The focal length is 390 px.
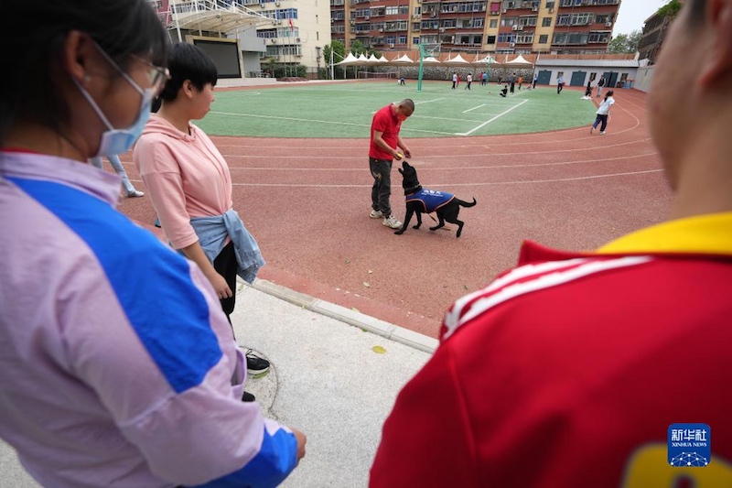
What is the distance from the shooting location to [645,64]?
4650cm

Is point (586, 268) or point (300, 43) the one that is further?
point (300, 43)

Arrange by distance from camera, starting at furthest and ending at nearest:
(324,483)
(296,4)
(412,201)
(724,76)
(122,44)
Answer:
(296,4) → (412,201) → (324,483) → (122,44) → (724,76)

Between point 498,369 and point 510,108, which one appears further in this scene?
point 510,108

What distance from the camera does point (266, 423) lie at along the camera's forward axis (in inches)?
43.8

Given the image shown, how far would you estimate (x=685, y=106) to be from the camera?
52cm

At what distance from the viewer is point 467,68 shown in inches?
2219

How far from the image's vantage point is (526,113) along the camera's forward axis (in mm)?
19391

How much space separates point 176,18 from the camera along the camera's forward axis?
34625 millimetres

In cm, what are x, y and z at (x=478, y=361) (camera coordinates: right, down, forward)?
(14, 15, 48)

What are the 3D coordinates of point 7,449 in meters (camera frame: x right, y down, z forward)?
(-2.01, 1.15, 2.16)

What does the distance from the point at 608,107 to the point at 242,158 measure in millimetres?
12055

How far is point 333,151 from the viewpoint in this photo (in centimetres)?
1035

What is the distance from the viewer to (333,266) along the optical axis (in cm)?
438

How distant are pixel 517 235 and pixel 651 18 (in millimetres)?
77152

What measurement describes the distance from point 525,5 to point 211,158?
70018mm

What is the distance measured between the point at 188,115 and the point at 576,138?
14008mm

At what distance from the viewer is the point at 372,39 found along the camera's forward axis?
7044 cm

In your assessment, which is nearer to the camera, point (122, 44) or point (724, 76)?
point (724, 76)

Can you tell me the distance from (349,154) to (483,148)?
3.88 m

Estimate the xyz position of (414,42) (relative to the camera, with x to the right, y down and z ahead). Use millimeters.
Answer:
(8455, -35431, 67812)

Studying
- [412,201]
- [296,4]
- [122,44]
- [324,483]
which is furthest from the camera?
[296,4]

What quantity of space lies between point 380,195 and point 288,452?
4.68 m
